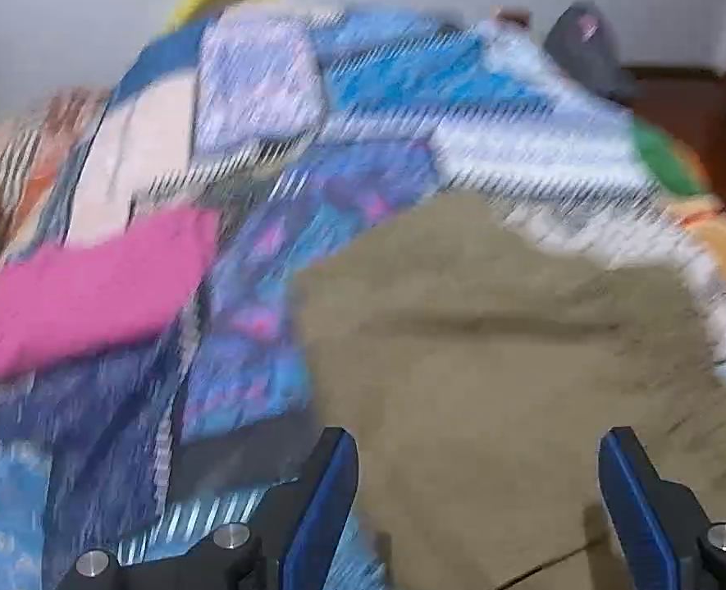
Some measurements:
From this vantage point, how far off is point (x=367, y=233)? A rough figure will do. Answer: It's about 347 mm away.
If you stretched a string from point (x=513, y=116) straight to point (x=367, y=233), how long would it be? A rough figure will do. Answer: Roughly 237 mm in a straight line.
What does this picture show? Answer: A blurry view from a gripper shows a patchwork cover with a brownish cloth item and a pink folded cloth lying on it, and a dark cap-like object in the background.
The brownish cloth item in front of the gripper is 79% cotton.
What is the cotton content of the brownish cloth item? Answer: 79% cotton
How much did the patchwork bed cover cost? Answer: The photo can't show what the patchwork cover cost.
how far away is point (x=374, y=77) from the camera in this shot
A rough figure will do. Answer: I'd estimate 608 mm.
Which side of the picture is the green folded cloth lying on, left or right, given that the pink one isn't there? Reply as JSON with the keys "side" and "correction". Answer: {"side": "left", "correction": "The folded cloth on the left is pink, not green."}
